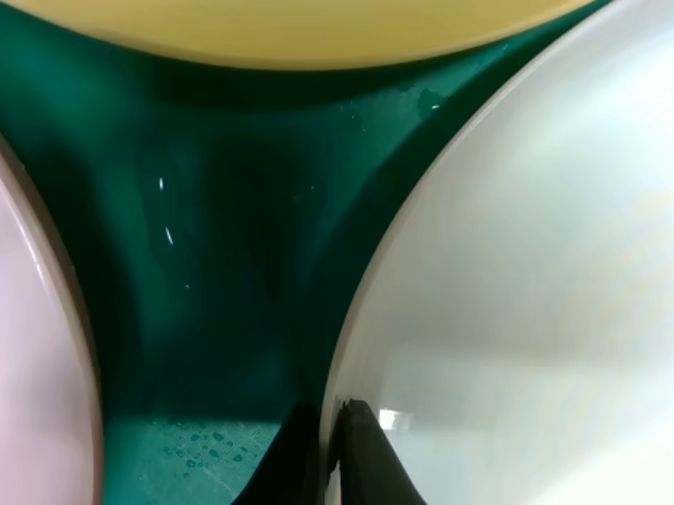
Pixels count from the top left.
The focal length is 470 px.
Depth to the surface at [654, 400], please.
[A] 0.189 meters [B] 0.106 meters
[B]
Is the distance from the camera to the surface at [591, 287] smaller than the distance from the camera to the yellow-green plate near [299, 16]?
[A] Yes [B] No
[B]
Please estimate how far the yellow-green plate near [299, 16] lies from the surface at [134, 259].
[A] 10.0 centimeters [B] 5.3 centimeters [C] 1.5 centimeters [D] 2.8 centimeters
[B]
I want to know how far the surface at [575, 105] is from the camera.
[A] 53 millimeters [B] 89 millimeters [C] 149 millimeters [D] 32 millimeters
[B]
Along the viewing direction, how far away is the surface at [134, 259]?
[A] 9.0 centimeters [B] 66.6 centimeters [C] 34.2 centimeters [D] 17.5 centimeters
[A]
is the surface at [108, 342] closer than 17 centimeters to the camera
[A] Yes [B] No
[A]
